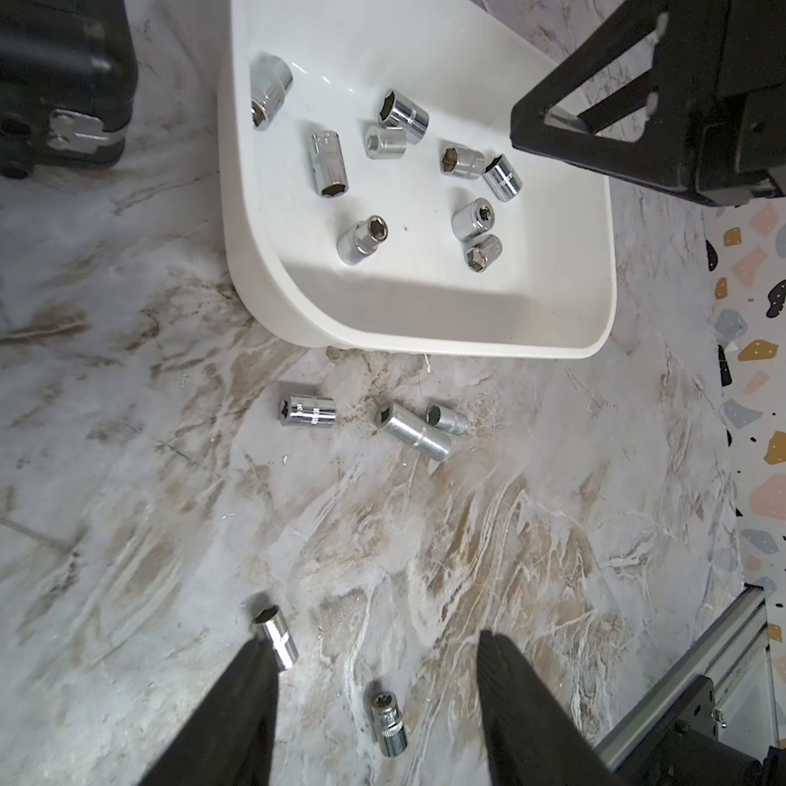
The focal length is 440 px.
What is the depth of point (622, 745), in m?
0.369
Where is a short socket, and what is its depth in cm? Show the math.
Location: (402, 112)
Edge pixels: (382, 104), (426, 130)
Apparent size = √((426 - 382)² + (130 - 104)²) = 51 px
Physical size ≈ 2.9 cm
Distance = focal length · physical size / apparent size = 440 · 2.9 / 51 = 25.0 cm
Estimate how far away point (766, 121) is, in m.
0.126
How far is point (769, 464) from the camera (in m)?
0.566
